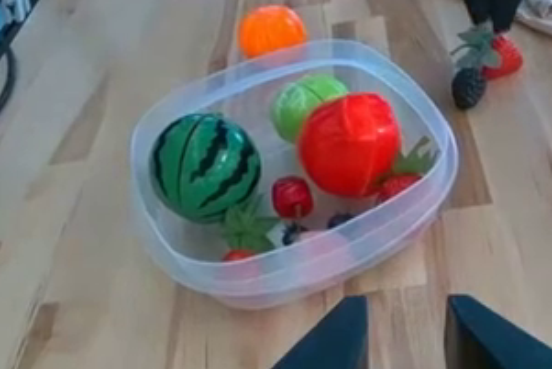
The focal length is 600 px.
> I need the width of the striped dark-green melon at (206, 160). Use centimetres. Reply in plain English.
About 5.6 cm across.
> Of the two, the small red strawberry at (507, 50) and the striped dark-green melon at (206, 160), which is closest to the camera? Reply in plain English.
The striped dark-green melon sits closer.
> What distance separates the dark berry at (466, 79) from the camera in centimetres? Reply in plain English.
38.5 cm.
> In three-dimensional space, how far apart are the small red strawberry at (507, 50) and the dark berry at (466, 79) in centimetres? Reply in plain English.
Close to 3.8 cm.
